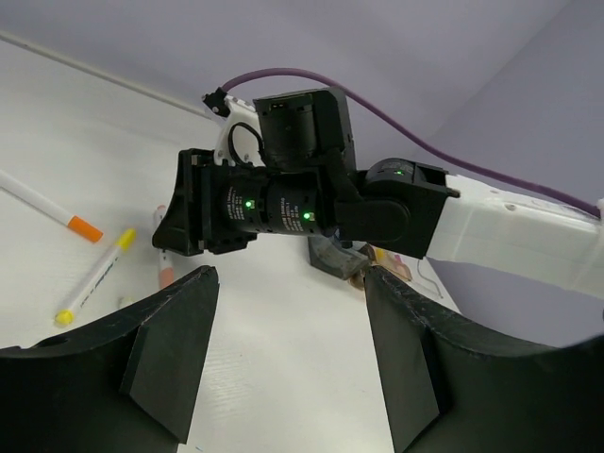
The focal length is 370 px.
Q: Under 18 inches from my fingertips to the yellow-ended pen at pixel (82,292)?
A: Yes.
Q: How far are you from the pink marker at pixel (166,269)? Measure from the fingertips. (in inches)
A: 9.8 inches.
